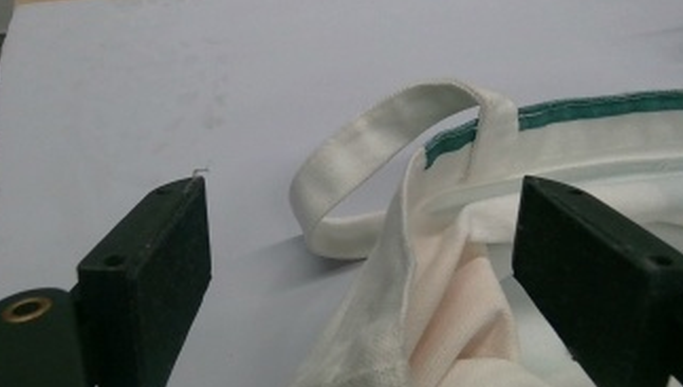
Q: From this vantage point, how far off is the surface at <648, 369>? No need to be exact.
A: It's about 3 inches away.
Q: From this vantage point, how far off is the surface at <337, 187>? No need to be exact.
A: It's about 7 inches away.
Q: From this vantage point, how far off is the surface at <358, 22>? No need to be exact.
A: It's about 14 inches away.
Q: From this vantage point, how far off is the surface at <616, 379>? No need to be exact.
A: It's about 3 inches away.
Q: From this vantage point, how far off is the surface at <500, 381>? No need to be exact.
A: It's about 6 inches away.
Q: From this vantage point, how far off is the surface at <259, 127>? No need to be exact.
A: It's about 11 inches away.
